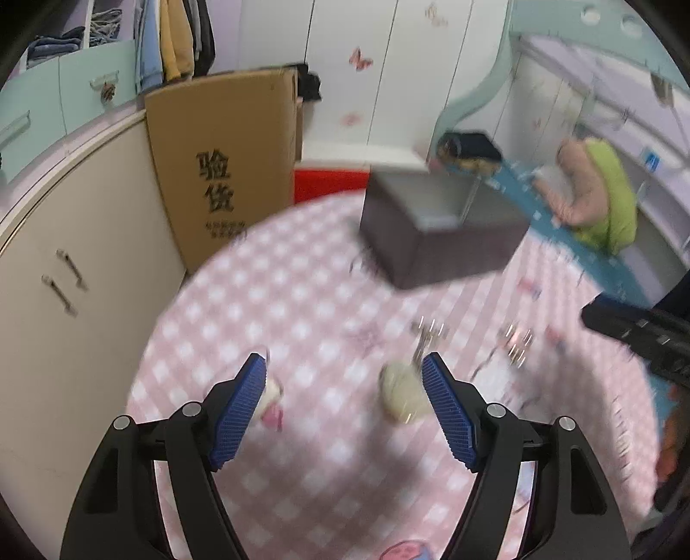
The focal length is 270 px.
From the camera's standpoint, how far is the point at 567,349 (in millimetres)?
198

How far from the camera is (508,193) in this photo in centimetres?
113.3

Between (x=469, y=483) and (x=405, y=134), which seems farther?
(x=405, y=134)

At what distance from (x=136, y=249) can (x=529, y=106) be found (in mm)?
2172

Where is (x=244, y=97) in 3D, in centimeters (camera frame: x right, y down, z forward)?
(-26.9, -50.3, 52.8)

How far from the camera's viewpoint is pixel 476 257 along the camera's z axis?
0.21 m

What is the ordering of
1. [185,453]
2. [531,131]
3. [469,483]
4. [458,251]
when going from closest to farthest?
[185,453]
[469,483]
[458,251]
[531,131]

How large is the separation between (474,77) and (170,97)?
4.907 ft

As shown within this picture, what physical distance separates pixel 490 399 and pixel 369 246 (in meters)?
0.17

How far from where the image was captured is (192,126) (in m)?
0.56

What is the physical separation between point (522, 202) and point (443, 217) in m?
1.29

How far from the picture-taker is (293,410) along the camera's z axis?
0.15 m

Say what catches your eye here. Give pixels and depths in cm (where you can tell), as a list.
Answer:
- dark open box (436, 228): 17.2 cm
- cream cabinet (73, 267)
- plush toy (600, 194)
- metal chain (425, 334)

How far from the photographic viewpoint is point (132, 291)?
23.80 inches

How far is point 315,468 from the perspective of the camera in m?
0.13

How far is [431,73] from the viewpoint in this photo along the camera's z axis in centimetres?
103.6

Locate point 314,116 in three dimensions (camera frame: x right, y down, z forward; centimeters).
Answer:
(-17.3, -92.9, 121.1)

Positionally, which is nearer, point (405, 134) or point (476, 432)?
point (476, 432)
